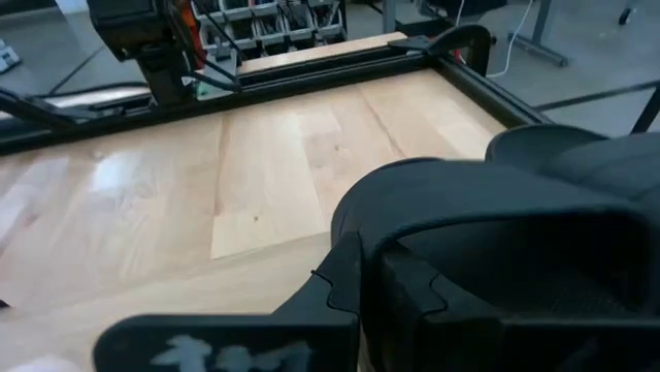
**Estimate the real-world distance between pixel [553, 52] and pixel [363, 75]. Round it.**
My estimate is 269 centimetres.

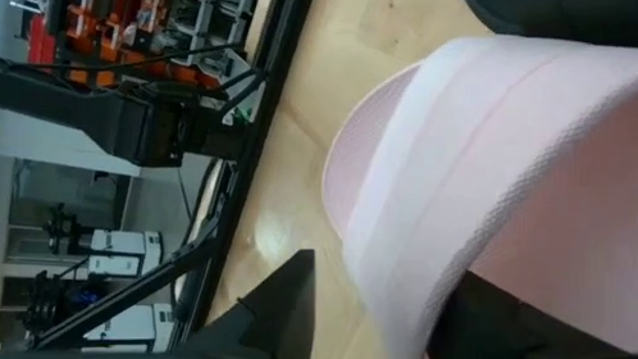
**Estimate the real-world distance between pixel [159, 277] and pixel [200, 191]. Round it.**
My estimate is 21 centimetres.

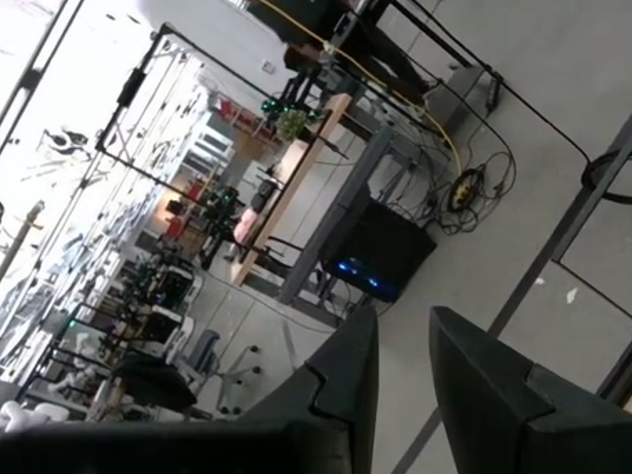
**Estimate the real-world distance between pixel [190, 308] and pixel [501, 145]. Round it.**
My estimate is 344 centimetres.

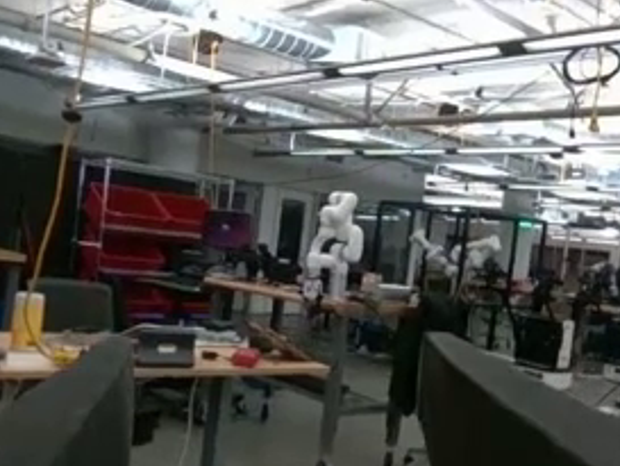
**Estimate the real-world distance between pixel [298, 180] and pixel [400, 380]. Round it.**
My estimate is 222 centimetres.

